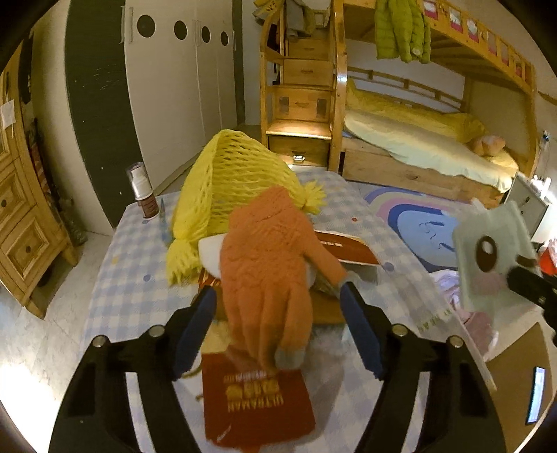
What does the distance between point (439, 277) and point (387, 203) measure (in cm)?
79.9

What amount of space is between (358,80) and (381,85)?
0.283 m

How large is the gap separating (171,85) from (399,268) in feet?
5.042

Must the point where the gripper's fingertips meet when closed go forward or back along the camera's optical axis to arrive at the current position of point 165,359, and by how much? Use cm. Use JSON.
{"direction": "back", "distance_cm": 7.1}

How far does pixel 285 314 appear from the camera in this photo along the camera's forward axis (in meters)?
0.134

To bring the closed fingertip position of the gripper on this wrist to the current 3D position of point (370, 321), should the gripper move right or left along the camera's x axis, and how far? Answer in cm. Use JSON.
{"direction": "right", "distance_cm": 3.9}

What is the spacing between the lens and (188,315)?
83mm

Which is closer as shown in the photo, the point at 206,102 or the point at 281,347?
the point at 281,347

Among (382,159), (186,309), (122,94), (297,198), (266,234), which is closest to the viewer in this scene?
(186,309)

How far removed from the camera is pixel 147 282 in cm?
22.2

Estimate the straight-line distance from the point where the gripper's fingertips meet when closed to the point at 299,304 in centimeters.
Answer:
1.8

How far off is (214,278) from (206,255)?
0.026 metres

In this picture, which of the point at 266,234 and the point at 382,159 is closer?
the point at 266,234

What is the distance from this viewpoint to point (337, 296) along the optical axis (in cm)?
18.1

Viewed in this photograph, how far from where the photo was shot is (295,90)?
1.267m

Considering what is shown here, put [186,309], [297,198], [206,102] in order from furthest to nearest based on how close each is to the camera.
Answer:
1. [206,102]
2. [297,198]
3. [186,309]

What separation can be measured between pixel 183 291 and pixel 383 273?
0.228 metres

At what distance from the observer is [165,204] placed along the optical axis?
0.347 meters

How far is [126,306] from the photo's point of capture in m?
0.193

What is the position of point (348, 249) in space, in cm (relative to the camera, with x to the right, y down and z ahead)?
(7.4, 1.4, 21.6)

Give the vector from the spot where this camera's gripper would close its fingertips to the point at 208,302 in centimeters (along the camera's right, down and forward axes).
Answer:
(-3.5, -0.1, -3.0)

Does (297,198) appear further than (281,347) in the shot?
Yes

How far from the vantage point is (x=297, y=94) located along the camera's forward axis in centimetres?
128.6

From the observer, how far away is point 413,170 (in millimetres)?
1116

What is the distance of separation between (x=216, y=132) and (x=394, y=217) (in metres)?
1.696

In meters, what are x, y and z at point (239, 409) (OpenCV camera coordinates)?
(-0.027, 0.125, 0.115)

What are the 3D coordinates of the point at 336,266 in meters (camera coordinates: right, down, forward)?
(0.048, 0.025, 0.169)
